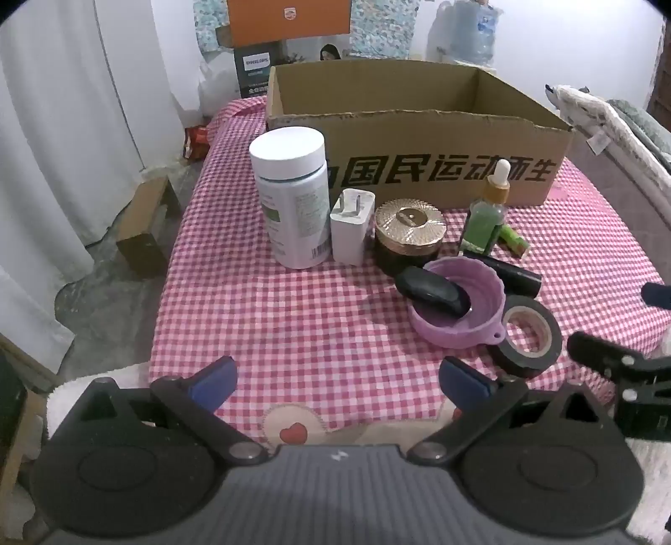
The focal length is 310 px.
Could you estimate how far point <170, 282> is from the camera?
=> 24.2 centimeters.
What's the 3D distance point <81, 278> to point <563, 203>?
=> 135.2 centimeters.
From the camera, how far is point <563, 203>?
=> 31.6 centimeters.
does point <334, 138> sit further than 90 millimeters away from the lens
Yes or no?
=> Yes.
